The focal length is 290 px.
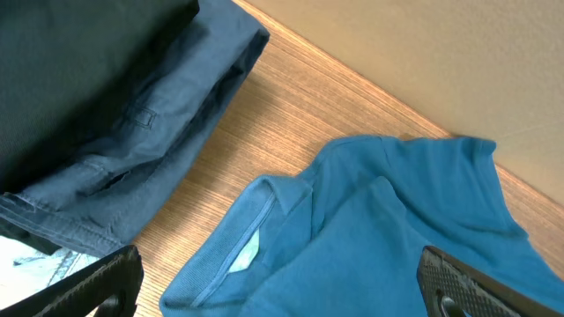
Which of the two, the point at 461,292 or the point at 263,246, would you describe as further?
the point at 263,246

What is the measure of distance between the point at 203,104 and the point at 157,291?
17.8cm

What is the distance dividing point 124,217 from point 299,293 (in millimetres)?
182

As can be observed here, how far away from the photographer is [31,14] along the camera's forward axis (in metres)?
0.17

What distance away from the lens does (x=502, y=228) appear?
1.255ft

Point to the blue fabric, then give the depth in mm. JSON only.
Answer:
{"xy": [397, 230], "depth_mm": 348}

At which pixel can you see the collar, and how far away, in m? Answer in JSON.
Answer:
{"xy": [253, 227], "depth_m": 0.295}

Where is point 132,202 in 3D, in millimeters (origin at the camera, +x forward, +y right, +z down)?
(220, -115, 34)

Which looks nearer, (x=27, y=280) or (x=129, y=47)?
(x=129, y=47)

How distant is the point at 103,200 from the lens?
0.684ft

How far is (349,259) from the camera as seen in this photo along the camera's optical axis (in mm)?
320

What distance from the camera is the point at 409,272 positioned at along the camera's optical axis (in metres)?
0.34

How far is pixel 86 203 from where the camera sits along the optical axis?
20.1cm

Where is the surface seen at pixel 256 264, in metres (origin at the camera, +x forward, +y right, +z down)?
(0.289, -0.026, 0.107)

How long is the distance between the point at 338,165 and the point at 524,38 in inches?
8.52

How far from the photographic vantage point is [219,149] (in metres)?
0.32

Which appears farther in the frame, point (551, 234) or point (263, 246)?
point (551, 234)

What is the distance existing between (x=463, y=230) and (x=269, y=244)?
25.7cm

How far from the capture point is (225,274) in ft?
0.91
